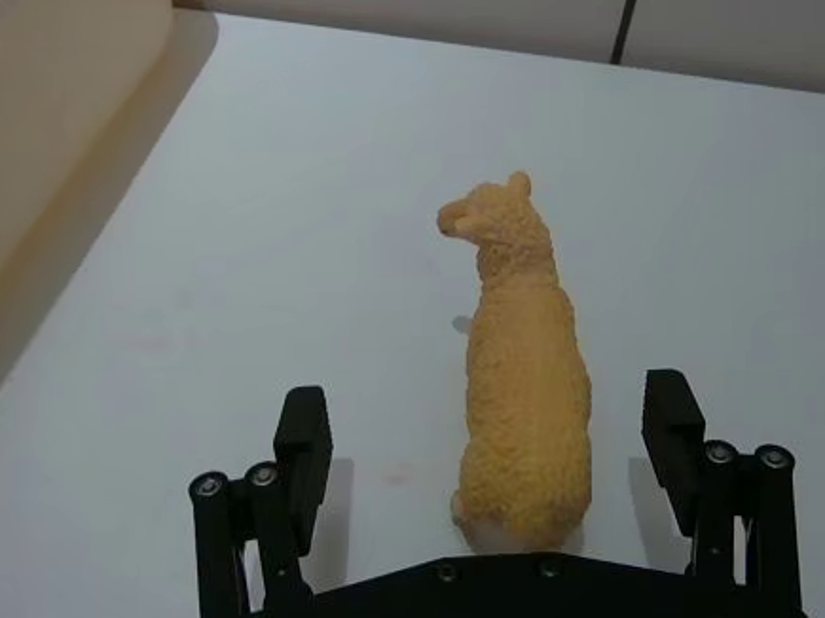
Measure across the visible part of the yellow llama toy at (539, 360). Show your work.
Physical span ≈ 2.6 cm
Opposite edges: (466, 364), (583, 358)
Span in the image = sqrt((583 - 466)^2 + (364 - 358)^2) = 117 px
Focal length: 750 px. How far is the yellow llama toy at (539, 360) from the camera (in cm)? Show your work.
Depth = focal length * physical span / span in the image = 750 * 2.6 / 117 = 16.7 cm
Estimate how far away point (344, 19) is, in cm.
34.9
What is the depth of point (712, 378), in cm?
23.0
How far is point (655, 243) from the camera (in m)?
0.27
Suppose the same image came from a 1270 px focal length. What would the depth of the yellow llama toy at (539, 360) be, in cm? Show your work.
Depth = focal length * physical span / span in the image = 1270 * 2.6 / 117 = 28.2 cm
